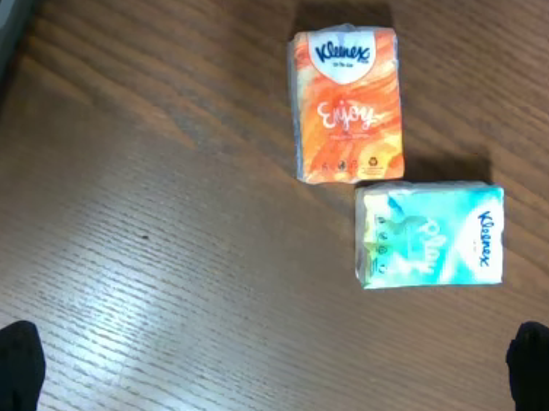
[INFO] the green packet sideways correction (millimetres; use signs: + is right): 79
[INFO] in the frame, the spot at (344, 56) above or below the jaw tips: above
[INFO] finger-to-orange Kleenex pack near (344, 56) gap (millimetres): 168
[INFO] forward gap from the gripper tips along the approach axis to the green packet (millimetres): 133
